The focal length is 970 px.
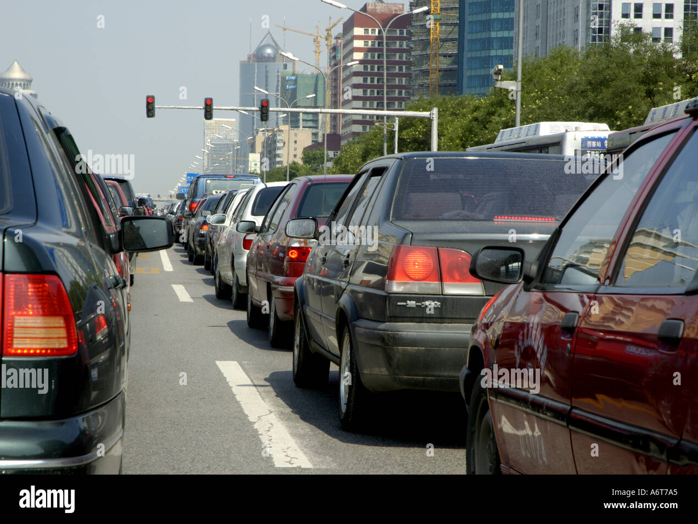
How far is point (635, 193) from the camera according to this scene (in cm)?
299

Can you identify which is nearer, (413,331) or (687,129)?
(687,129)

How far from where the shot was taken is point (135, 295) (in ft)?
54.3

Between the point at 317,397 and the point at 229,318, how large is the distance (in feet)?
19.6

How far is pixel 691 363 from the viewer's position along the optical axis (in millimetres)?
2243

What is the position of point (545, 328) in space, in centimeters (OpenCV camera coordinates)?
(67, 23, 331)

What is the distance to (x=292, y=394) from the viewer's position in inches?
302

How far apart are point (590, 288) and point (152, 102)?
39324 millimetres

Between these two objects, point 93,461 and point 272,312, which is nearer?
point 93,461

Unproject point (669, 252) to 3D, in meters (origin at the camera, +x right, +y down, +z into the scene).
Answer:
(0.87, -0.03, 2.62)

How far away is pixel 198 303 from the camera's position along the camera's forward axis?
50.8ft

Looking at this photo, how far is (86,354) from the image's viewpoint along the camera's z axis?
2.75m

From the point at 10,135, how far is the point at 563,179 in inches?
156

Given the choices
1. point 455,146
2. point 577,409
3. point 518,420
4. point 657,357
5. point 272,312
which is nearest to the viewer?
point 657,357

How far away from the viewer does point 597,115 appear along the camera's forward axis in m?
39.6

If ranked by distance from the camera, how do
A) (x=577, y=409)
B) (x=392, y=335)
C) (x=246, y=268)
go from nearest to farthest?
(x=577, y=409) < (x=392, y=335) < (x=246, y=268)

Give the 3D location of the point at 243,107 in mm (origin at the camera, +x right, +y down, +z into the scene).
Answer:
(-4450, -6484, 40685)

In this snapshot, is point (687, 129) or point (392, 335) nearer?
point (687, 129)

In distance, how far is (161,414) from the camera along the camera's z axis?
677cm

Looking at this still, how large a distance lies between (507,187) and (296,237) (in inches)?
103

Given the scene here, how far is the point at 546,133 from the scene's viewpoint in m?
25.0

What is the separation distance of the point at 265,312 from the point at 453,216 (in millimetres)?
5754

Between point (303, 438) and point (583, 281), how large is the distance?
10.7ft
